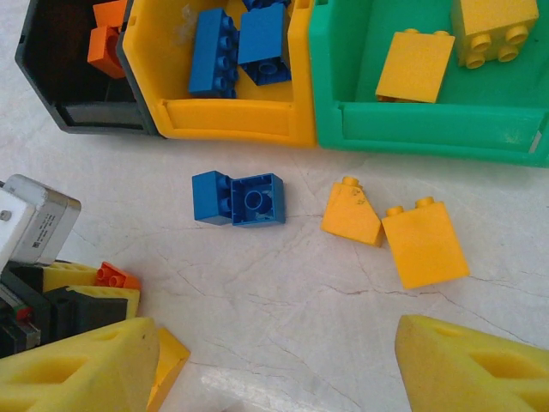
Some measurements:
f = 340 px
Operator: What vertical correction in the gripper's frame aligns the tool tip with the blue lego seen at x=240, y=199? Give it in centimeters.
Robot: The gripper's vertical error to the blue lego seen at x=240, y=199, expressed in its own frame, is 2.5 cm down.
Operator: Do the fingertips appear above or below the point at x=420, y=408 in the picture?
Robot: The fingertips appear above the point at x=420, y=408 in the picture.
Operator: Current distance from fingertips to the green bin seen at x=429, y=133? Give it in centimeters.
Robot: It's 13.2 cm.
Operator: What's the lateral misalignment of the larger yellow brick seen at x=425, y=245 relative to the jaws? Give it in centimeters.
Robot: 7.6 cm to the right.
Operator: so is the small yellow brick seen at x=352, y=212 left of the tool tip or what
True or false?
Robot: false
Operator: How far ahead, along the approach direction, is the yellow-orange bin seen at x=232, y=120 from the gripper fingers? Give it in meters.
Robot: Roughly 0.150 m ahead of the tips.
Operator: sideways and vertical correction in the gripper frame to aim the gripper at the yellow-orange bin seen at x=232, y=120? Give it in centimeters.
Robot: You'd move 2.7 cm to the left and 2.7 cm up.
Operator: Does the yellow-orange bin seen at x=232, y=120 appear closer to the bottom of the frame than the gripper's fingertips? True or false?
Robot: False.
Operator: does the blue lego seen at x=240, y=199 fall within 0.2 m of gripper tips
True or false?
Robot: true
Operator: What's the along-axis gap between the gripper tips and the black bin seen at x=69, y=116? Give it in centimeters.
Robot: Around 22.6 cm forward.
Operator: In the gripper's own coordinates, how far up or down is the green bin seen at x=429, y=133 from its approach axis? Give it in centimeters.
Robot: In the end effector's frame, the vertical correction needed to align with the green bin seen at x=429, y=133 is 3.1 cm up.
